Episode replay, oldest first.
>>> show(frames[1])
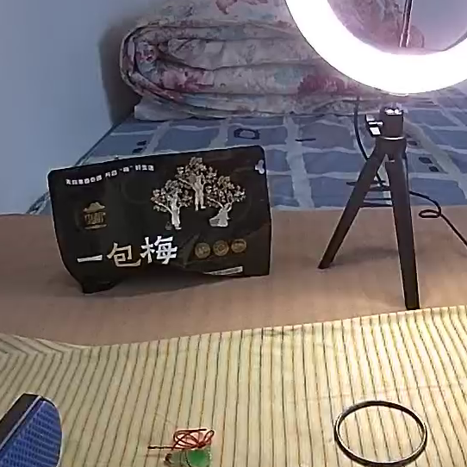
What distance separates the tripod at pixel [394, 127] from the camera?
51.0 cm.

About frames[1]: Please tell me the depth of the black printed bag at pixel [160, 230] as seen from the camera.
54.8 cm.

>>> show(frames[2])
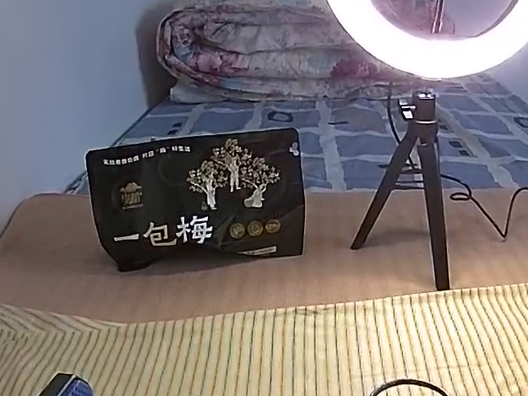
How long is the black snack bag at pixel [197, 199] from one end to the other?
23.4 cm.

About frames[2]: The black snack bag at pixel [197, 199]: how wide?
11.7 cm.

